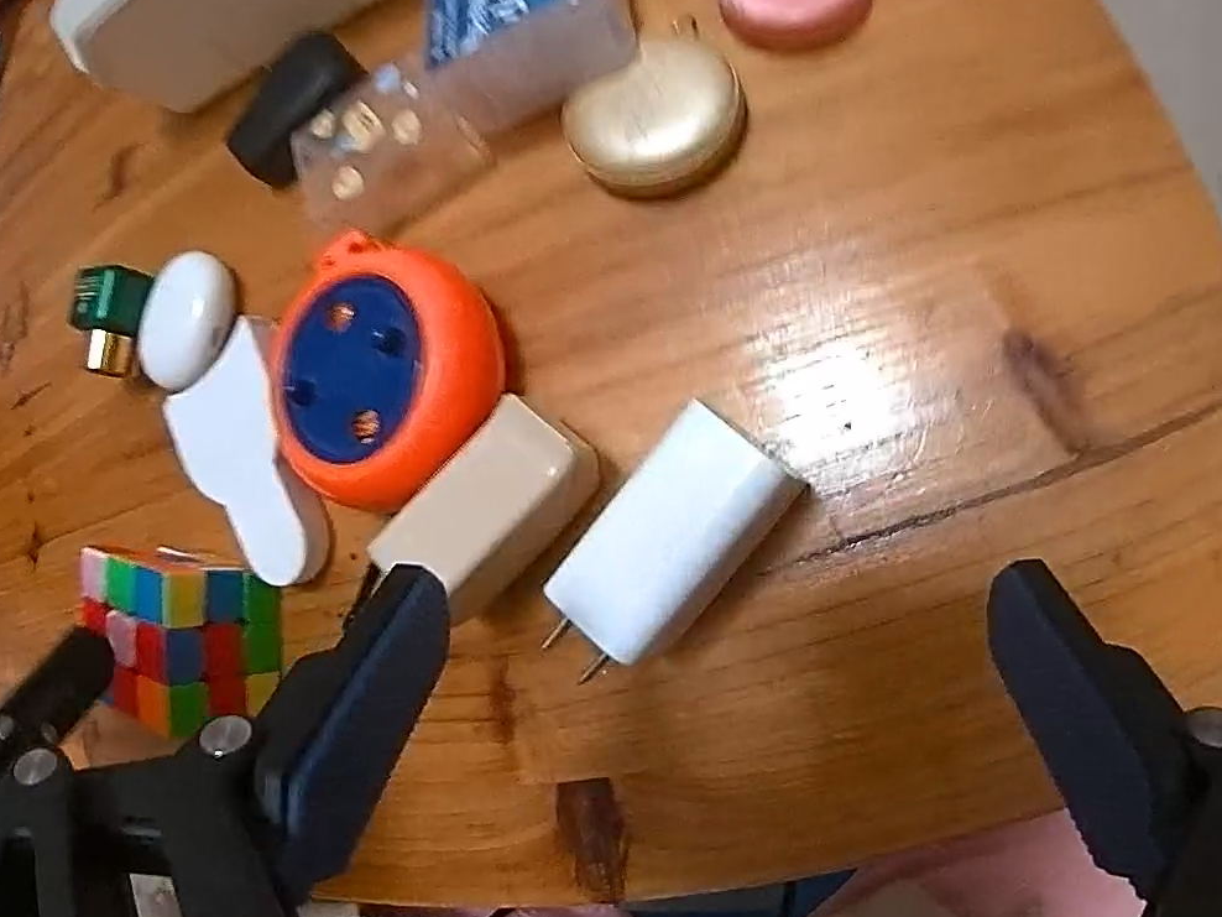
The gold round compact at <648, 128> narrower than 2 centimetres? (yes/no)
no
The gold round compact doesn't move. Which direction in the frame, up or down, does the white rectangular charger block at <704, 496> have to travel to reach it?
up
